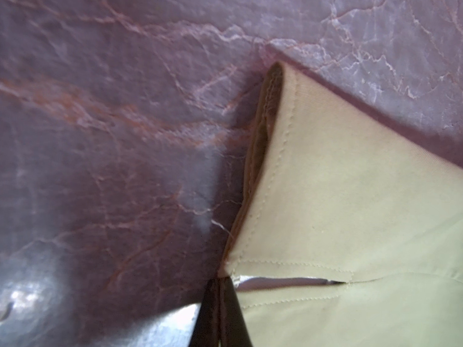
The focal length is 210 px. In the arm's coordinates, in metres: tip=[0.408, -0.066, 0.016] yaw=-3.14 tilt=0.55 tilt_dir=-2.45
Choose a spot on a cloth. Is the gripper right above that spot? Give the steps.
Cloth: at (361, 212)
Where the gripper would land: (216, 283)
Error right in the picture ≈ 0.081 m
Error up in the picture ≈ 0.027 m
Picture right, in the arm's axes = (cos(yaw), sin(yaw)) = (cos(-3.14), sin(-3.14)) = (-1.000, -0.002)
Picture up, in the arm's axes = (-sin(yaw), cos(yaw)) = (0.002, -1.000)
Move = error right * picture right + error up * picture up = 0.081 * (-1.000, -0.002) + 0.027 * (0.002, -1.000) = (-0.081, -0.027) m
New position = tip + move = (0.408, -0.066) + (-0.081, -0.027) = (0.327, -0.093) m
Distance to move = sqrt((-0.081)^2 + (-0.027)^2) = 0.085 m
Lined up (within 0.02 m)? 0.085 >= 0.02, so no
